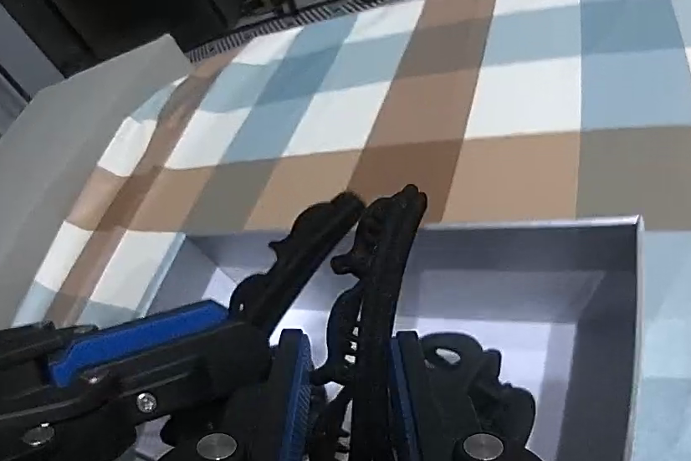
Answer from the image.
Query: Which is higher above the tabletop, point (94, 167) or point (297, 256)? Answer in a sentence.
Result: It's point (297, 256).
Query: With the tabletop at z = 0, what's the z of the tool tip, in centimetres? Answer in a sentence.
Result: The drop is 7.3cm.
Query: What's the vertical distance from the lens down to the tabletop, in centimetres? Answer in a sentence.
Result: The camera is at 18.2cm.
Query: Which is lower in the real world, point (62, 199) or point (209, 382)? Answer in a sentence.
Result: It's point (62, 199).
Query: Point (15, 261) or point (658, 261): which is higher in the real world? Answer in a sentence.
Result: Point (15, 261) is higher.
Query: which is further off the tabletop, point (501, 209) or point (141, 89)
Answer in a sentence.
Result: Point (141, 89) is higher.
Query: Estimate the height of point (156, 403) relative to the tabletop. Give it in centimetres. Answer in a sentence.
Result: It's 10.2cm up.
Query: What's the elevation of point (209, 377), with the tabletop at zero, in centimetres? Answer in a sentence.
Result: It's 9.5cm up.
